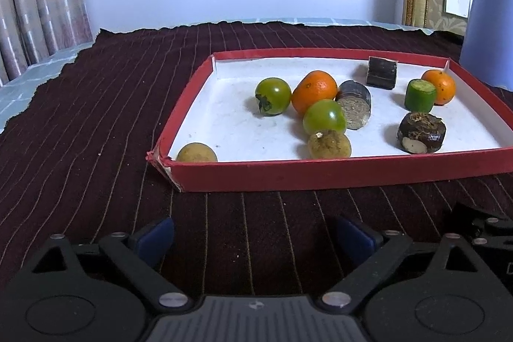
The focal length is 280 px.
> If this photo were flipped left-to-right, would the blue electric kettle seen at (484, 54) be to the left or right of the orange seen at (317, 85)?
left
> Would a hand coming straight in from the right edge of the frame pass the blue electric kettle seen at (484, 54)'s horizontal position before reaching the orange seen at (317, 85)'s?
yes
